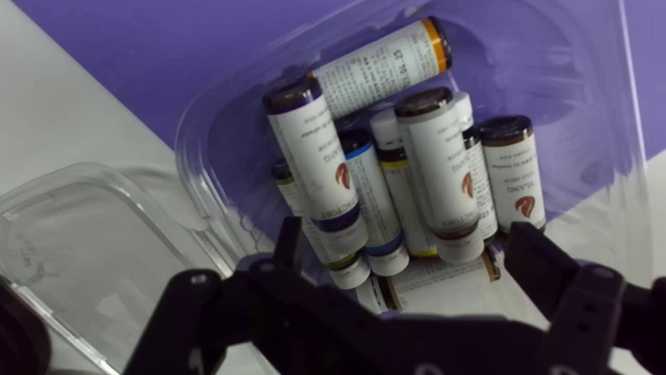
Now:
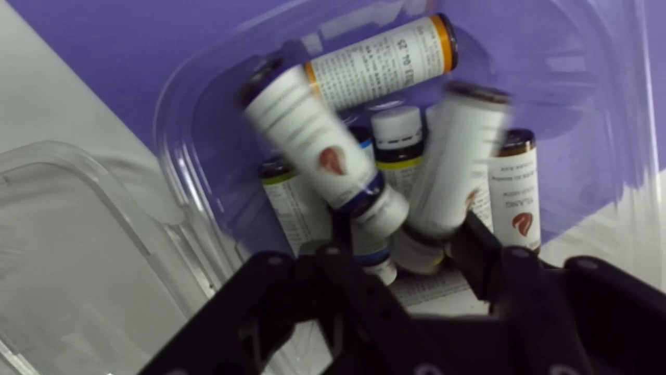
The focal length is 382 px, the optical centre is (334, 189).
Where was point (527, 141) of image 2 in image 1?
[524, 130]
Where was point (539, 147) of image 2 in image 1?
[537, 133]
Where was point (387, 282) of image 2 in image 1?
[400, 268]
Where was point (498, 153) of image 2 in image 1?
[497, 143]
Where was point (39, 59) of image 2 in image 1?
[68, 85]
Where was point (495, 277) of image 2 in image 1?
on the gripper
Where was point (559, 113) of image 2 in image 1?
[556, 101]
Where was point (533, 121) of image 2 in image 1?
[530, 108]
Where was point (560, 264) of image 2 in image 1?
[562, 241]
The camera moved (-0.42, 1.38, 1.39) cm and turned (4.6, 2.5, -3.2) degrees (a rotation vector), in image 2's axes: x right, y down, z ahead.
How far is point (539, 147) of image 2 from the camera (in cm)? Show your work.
Same point in image 1: (537, 133)
Lens distortion: small
Corrected for the turn = (537, 133) rotated by (-4.6, -2.5, 3.2) degrees = (517, 175)
Parallax in y = 175 - 147 = 28 px
Pixels from centre = 175 - 189 = -14 px
Depth = (focal length * move down - pixels from centre * move ahead) / parallax = (382 * 1.38 - (-14) * 1.39) / 28 = (527.16 - (-19.46)) / 28 = 546.62 / 28 = 19.5 cm
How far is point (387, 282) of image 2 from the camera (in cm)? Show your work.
Same point in image 1: (400, 268)
Lens distortion: small
Corrected for the turn = (400, 268) rotated by (-4.6, -2.5, 3.2) degrees = (379, 303)
Parallax in y = 303 - 282 = 21 px
Pixels from centre = 303 - 189 = 114 px
Depth = (focal length * move down - pixels from centre * move ahead) / parallax = (382 * 1.38 - 114 * 1.39) / 21 = (527.16 - 158.46) / 21 = 368.7 / 21 = 17.6 cm
